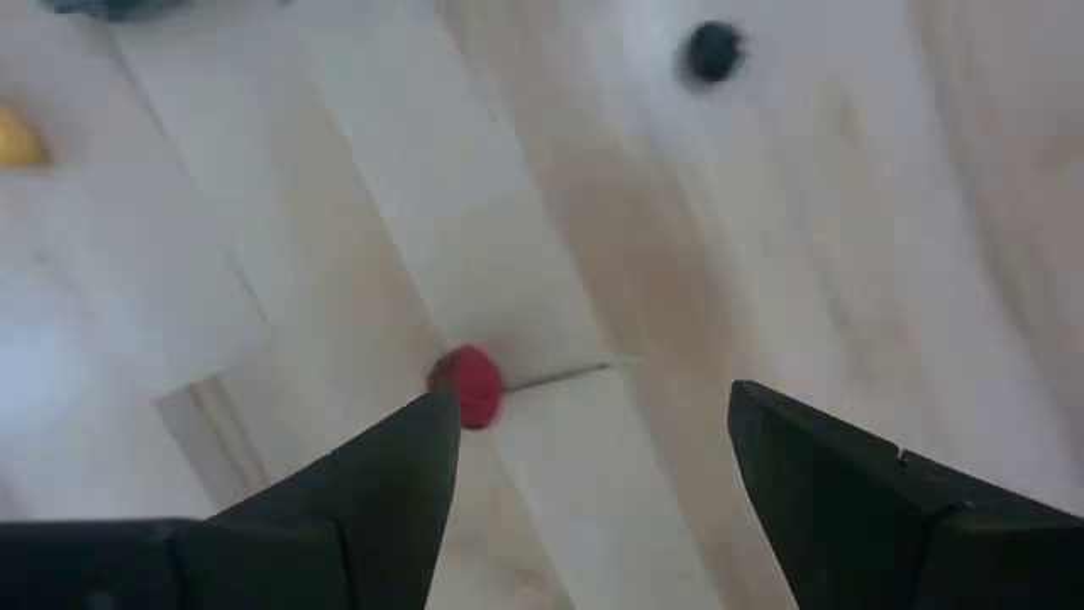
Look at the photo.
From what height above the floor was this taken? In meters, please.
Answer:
The camera is at 0.158 metres.
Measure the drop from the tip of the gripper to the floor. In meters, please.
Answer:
The drop is 0.054 metres.
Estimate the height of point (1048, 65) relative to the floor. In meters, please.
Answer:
Its height is 0.000 metres.
